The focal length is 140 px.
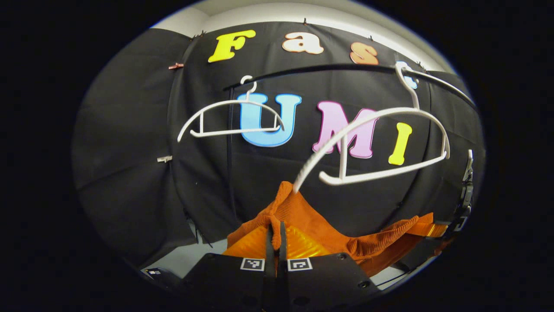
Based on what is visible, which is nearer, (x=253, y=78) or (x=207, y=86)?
(x=253, y=78)

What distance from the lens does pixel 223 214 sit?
2.872ft

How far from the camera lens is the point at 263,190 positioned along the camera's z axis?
769 millimetres

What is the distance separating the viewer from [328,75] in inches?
22.55

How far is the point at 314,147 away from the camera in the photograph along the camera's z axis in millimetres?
675

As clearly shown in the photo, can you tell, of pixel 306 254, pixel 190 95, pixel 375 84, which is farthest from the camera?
pixel 190 95

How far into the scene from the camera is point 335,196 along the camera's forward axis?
0.703 m

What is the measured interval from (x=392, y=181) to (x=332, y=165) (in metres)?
0.471

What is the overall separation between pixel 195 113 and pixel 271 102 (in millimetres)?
450

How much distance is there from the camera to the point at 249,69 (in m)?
0.596

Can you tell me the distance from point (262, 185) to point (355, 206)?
23.35 inches

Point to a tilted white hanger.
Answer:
[381, 130]

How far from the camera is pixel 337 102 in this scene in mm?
606

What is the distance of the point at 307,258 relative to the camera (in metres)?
0.063

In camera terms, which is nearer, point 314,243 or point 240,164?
point 314,243

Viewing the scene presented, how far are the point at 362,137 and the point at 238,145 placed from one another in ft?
2.123

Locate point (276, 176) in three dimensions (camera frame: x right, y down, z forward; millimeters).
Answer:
(1, 112, 737)

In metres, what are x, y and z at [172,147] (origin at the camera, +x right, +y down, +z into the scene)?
(-0.665, -0.078, 0.704)
